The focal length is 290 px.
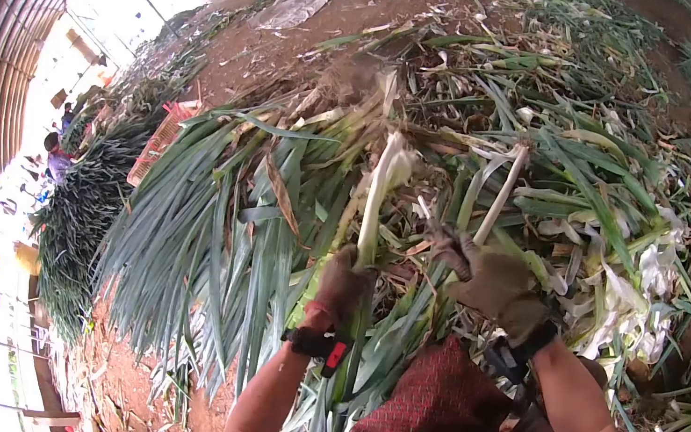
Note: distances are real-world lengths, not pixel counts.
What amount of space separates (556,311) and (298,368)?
1.572ft

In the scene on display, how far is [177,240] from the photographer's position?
1.982ft

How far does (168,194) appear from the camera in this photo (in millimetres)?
693

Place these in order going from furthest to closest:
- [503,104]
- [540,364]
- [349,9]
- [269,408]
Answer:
[349,9] → [503,104] → [269,408] → [540,364]

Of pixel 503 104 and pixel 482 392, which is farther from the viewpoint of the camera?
pixel 503 104

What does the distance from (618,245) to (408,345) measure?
1.436ft

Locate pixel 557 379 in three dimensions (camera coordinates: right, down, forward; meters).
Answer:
(0.253, 0.193, 0.233)

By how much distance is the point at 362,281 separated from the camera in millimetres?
416

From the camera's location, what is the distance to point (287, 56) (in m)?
1.790

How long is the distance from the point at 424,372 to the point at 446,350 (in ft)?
0.149

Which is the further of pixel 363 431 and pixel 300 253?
pixel 300 253

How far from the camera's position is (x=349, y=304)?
1.302 feet

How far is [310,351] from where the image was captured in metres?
0.360

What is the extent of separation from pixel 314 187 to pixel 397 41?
1.270 metres

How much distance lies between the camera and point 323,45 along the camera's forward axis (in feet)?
5.568

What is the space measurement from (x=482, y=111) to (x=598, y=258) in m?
0.768

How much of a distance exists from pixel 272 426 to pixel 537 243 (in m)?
0.566

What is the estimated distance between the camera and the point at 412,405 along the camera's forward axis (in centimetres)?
31.8

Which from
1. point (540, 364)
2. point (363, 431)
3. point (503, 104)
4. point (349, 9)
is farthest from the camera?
point (349, 9)

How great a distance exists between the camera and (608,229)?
14.12 inches

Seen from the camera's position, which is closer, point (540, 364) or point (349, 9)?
point (540, 364)

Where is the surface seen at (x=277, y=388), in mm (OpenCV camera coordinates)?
(-89, 214, 309)

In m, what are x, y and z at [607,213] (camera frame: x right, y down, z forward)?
(0.471, -0.014, 0.360)
